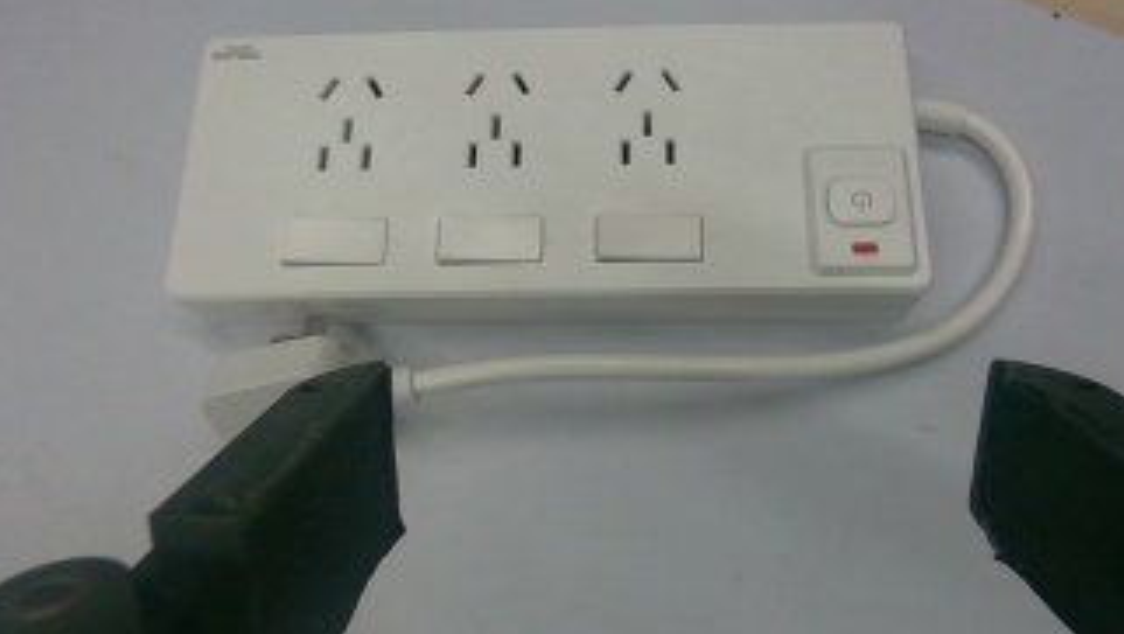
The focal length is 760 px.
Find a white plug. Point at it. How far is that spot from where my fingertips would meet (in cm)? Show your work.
Where the fingertips would meet: pixel (675, 400), depth ≈ 11.2 cm
White plug: pixel (274, 366), depth ≈ 19.5 cm
Ahead = object depth − fingertip depth = 19.5 − 11.2 = 8.3 cm
Right of the fingertips ≈ -9.6 cm
Down from the fingertips ≈ -0.4 cm
Straight-line distance = √(ahead² + right² + down²) = √(8.3² + (-9.6)² + (-0.4)²) = 12.7 cm
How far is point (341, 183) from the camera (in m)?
0.219
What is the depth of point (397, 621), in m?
0.208
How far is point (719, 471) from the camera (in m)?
0.216
